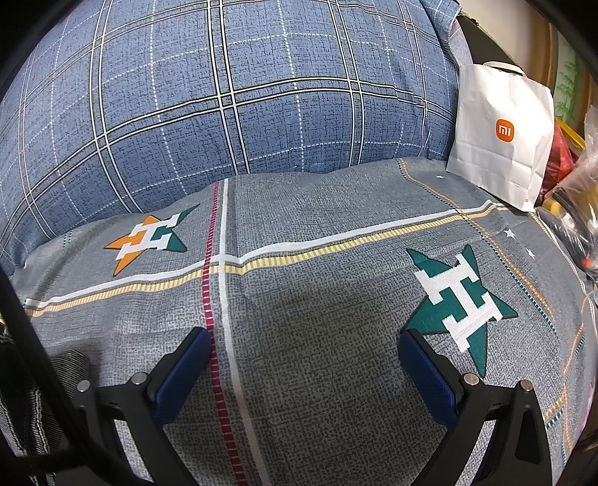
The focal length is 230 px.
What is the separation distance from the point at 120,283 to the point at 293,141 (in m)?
0.237

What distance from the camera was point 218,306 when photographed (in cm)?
12.5

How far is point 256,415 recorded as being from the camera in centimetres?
8.7

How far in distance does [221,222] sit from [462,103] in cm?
40.5

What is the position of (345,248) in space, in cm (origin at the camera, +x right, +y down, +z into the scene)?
(3.0, -0.9, 15.9)

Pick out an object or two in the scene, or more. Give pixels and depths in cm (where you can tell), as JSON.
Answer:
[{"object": "white paper bag", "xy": [501, 135]}, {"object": "grey patterned bedsheet", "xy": [317, 232], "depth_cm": 17.2}, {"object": "large blue plaid pillow", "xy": [224, 94], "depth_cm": 19.1}]

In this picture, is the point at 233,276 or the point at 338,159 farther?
the point at 338,159

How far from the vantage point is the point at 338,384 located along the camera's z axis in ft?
0.321

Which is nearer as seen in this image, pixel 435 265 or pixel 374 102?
pixel 435 265

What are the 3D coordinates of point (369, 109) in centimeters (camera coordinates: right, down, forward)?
(8.8, -20.1, 24.5)

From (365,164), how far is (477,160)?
0.680 ft

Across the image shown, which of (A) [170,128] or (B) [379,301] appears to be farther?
(A) [170,128]

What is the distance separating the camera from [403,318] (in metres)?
0.122

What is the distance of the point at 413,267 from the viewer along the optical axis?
0.484ft

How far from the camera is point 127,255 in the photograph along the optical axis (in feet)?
0.525

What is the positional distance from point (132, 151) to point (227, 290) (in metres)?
0.213

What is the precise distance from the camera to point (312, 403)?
92mm

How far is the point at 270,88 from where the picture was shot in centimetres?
20.1
